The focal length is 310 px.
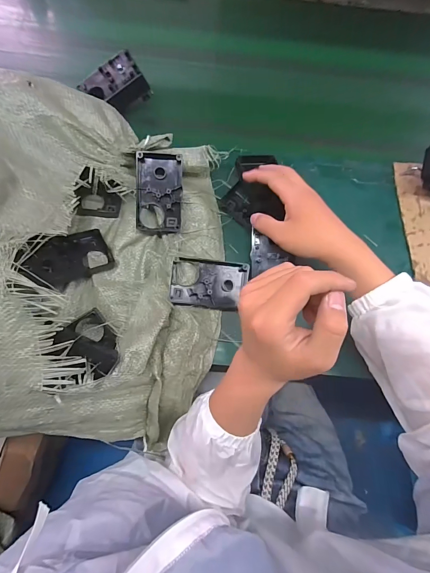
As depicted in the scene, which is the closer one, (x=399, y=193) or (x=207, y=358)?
(x=207, y=358)

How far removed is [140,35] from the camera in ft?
2.087

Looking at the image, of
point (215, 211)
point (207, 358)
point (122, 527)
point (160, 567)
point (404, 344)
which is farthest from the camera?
point (215, 211)

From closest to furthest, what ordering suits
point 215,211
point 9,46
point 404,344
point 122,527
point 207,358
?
point 122,527
point 404,344
point 207,358
point 215,211
point 9,46

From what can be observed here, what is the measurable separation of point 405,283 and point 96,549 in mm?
373

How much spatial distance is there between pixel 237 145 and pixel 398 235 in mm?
295

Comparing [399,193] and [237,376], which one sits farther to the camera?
[399,193]

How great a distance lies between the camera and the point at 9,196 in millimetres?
343

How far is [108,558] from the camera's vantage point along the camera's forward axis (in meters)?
0.210

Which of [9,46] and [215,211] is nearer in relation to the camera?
[215,211]

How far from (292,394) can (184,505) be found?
25.4 centimetres

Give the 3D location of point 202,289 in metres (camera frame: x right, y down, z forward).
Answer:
(-0.017, 0.004, 0.411)

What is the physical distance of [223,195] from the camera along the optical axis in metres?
0.467

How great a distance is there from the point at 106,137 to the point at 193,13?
49.2 centimetres

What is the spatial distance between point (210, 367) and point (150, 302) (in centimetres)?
11.6

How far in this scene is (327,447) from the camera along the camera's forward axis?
499 millimetres

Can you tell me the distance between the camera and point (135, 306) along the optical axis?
15.83 inches

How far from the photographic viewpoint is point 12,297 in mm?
282

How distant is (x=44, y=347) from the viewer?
0.305m

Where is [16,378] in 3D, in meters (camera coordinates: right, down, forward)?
(-0.196, 0.090, 0.301)

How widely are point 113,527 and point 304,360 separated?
0.211 m

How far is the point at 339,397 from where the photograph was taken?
1.078 meters

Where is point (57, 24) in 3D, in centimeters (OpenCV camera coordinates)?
(-31.2, -52.2, 60.3)
